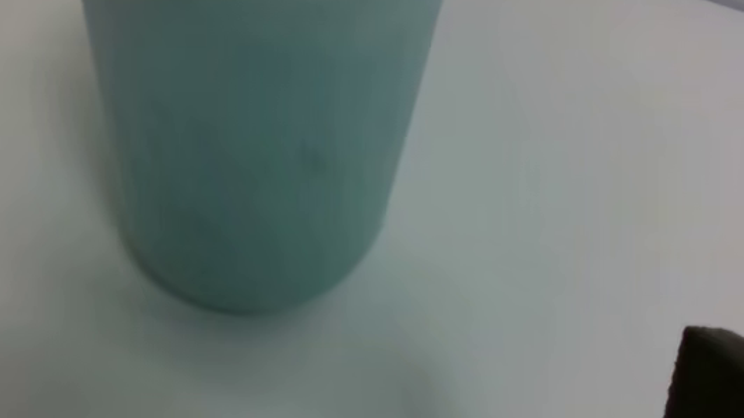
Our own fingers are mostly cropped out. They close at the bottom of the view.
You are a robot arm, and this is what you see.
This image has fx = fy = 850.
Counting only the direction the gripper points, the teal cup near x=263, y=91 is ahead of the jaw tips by 1.7 in.
